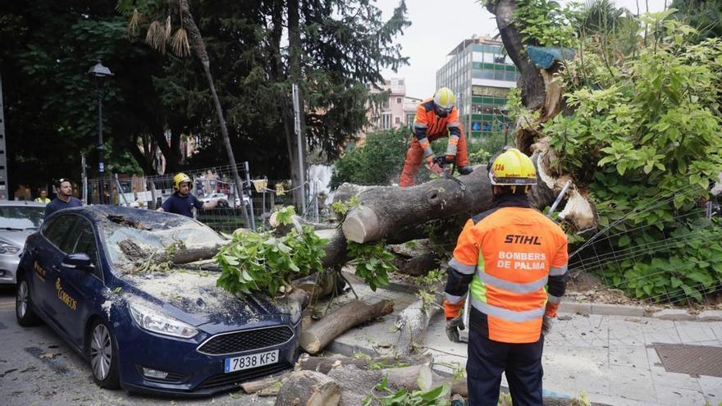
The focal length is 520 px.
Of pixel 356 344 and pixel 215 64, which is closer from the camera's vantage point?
pixel 356 344

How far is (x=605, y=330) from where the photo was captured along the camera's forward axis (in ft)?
19.0

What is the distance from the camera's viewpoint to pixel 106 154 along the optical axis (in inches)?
719

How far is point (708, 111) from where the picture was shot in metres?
6.07

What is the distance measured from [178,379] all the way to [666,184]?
604 cm

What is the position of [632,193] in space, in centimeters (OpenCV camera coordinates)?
(360, -13, 686)

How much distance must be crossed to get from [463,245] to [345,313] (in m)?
3.05

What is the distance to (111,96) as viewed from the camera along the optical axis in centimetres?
1611

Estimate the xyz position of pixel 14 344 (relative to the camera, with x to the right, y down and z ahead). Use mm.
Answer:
(-3779, 1538, 5645)

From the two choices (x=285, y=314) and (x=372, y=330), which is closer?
(x=285, y=314)

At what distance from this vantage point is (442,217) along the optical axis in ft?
21.8

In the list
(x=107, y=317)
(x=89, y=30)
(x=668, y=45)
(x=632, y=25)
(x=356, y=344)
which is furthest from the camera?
(x=89, y=30)

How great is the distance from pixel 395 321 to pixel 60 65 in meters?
15.0

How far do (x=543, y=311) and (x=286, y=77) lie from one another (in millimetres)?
14494

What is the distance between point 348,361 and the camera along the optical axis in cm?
440

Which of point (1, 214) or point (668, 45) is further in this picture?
point (1, 214)

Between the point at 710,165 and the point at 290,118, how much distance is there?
12627 millimetres

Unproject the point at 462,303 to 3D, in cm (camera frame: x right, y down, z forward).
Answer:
(64, 64, 329)

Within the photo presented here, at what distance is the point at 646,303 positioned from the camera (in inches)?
255

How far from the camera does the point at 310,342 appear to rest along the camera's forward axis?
17.4ft

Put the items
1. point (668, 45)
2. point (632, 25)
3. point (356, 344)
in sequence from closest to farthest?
1. point (356, 344)
2. point (668, 45)
3. point (632, 25)

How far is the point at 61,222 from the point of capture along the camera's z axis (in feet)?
19.6

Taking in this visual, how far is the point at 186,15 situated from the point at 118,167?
35.1 feet
